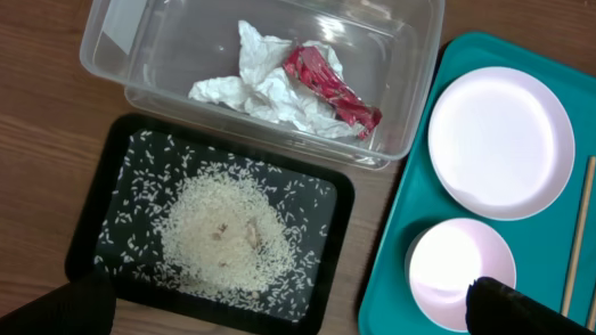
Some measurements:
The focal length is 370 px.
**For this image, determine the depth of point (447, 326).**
41.8 cm

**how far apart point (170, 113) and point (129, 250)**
16.1 cm

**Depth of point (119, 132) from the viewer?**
41.6 cm

